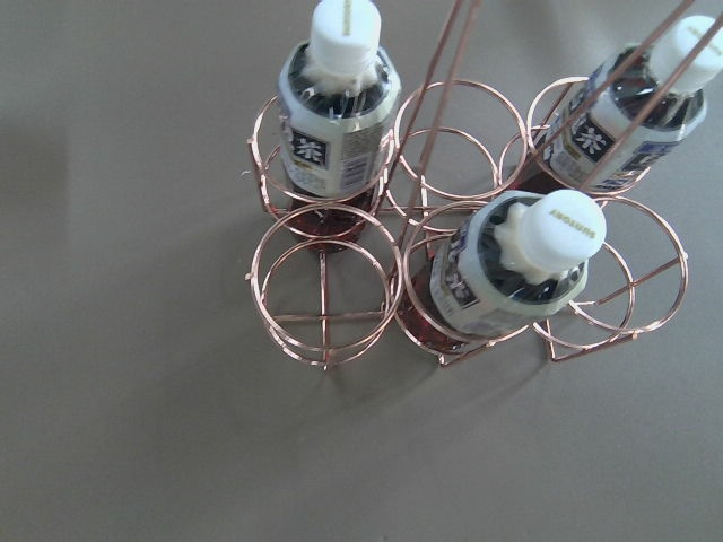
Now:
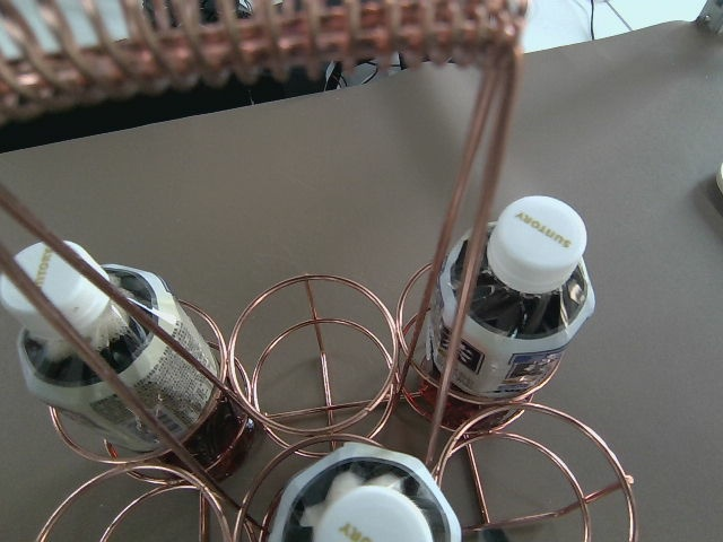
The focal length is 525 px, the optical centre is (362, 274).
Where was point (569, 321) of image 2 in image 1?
[687, 124]
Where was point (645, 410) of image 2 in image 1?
[672, 238]
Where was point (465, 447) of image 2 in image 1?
hidden
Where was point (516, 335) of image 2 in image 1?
[651, 126]
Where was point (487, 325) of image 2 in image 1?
[630, 116]
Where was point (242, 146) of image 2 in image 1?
out of view
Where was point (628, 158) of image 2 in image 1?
hidden
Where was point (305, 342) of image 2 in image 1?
[405, 153]
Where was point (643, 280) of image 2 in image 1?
[688, 138]
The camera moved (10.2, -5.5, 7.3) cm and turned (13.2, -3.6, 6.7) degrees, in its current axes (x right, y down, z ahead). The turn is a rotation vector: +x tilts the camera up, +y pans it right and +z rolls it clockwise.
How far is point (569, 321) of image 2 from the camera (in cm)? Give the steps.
Match in image 1: (687, 124)
Lens distortion: small
With the camera's turn undone = (687, 124) rotated by (-13.2, 3.6, -6.7) degrees = (705, 207)
Parallax in x = 705 - 569 = 136 px
Pixels from centre = 705 - 362 = 343 px
Depth = (focal length · move right - pixels from centre · move ahead) / parallax = (525 · 10.2 - 343 · 7.3) / 136 = (5355 - 2503.9) / 136 = 2851.1 / 136 = 21.0 cm
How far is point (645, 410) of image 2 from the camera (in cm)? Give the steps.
Match in image 1: (672, 238)
Lens distortion: small
With the camera's turn undone = (672, 238) rotated by (-13.2, 3.6, -6.7) degrees = (720, 321)
Parallax in y = 321 - 410 = -89 px
Pixels from centre = 321 - 274 = 47 px
Depth = (focal length · move down - pixels from centre · move ahead) / parallax = (525 · (-5.5) - 47 · 7.3) / (-89) = (-2887.5 - 343.1) / (-89) = -3230.6 / (-89) = 36.3 cm
